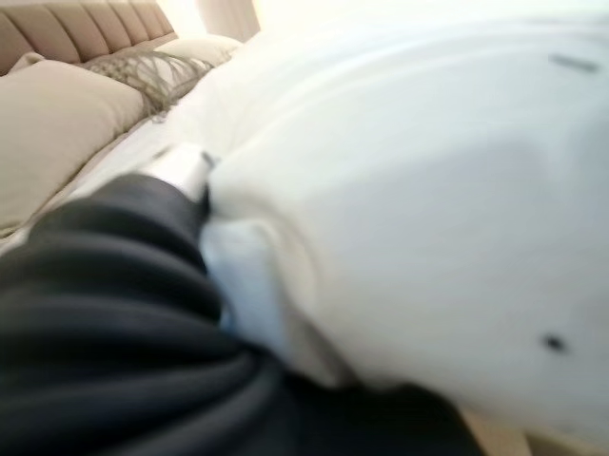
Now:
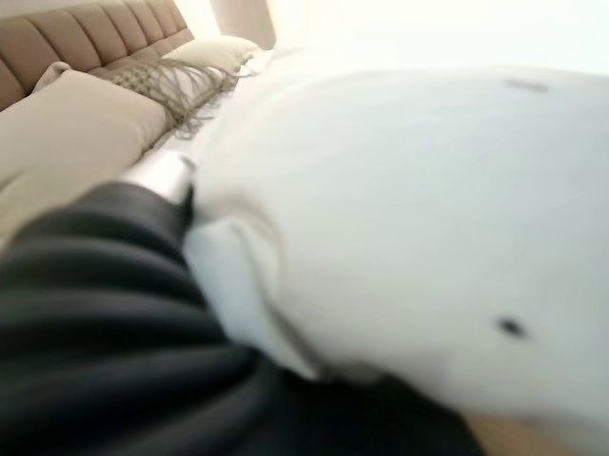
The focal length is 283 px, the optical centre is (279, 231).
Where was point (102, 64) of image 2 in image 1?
[81, 60]
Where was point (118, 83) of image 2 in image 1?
[94, 71]
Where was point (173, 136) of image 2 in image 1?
[150, 121]
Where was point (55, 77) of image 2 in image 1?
[27, 66]
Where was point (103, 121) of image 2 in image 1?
[72, 102]
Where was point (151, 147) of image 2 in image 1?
[126, 131]
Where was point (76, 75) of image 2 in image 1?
[49, 63]
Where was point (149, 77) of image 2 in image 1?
[127, 65]
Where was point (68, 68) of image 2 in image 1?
[41, 59]
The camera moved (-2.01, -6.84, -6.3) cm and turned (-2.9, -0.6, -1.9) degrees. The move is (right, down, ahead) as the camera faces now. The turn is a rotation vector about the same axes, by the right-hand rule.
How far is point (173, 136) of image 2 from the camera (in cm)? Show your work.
In image 1: (150, 121)
Lens distortion: small
Without the rotation = (150, 121) rotated by (2.9, 0.6, 1.9) degrees = (155, 100)
Disparity in y = 100 - 136 = -36 px
Pixels from centre = 100 - 231 = -131 px
Depth = (focal length × move down - pixels from centre × move ahead) / disparity = (283 × (-6.84) - (-131) × (-6.3)) / (-36) = (-1935.72 - 825.3) / (-36) = -2761.02 / (-36) = 76.7 cm
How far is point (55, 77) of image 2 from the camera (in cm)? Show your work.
In image 1: (27, 66)
Lens distortion: small
Without the rotation = (27, 66) rotated by (2.9, 0.6, 1.9) degrees = (30, 39)
Disparity in y = 39 - 77 = -38 px
Pixels from centre = 39 - 231 = -192 px
Depth = (focal length × move down - pixels from centre × move ahead) / disparity = (283 × (-6.84) - (-192) × (-6.3)) / (-38) = (-1935.72 - 1209.6) / (-38) = -3145.32 / (-38) = 82.8 cm
